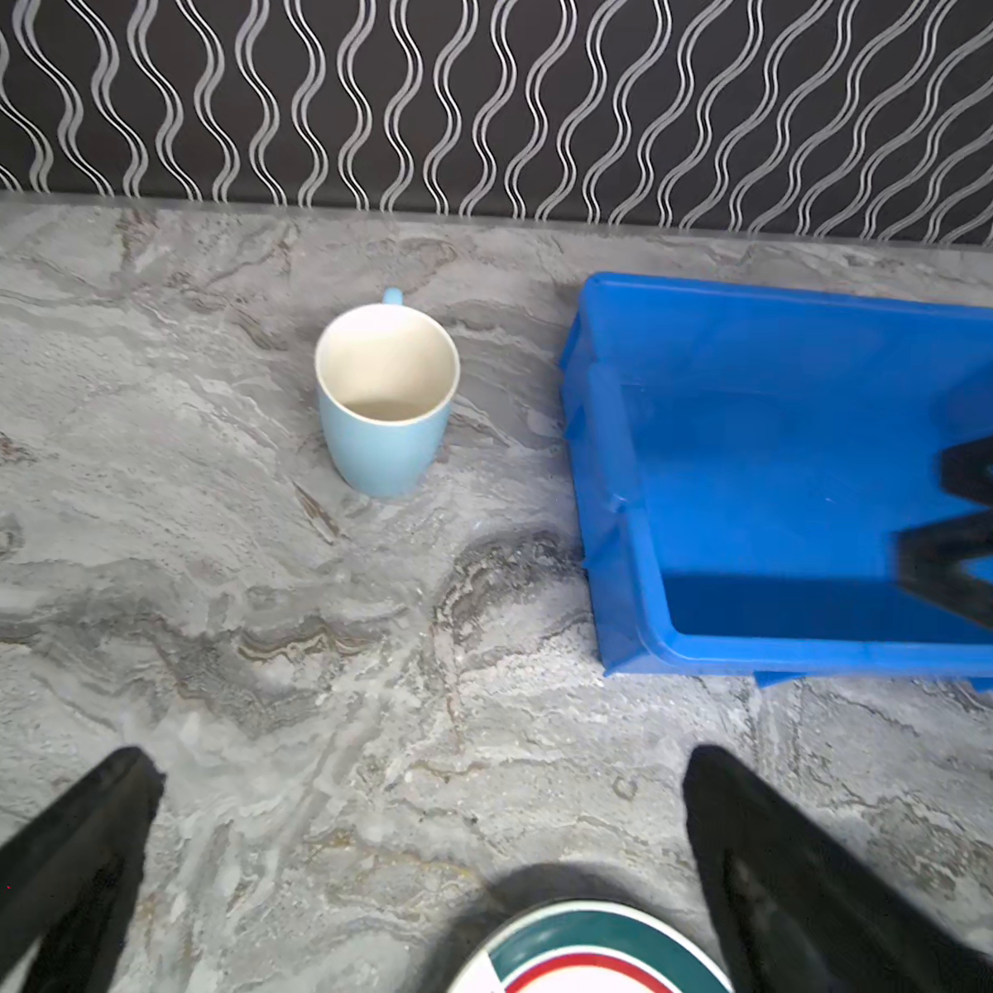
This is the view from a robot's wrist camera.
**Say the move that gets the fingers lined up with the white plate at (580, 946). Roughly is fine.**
78 mm right, then 225 mm down

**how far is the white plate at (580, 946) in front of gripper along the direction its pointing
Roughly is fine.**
around 79 mm

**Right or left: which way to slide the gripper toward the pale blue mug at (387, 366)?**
left

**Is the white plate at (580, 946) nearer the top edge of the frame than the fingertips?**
no

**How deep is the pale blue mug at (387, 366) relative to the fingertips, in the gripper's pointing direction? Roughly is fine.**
around 294 mm

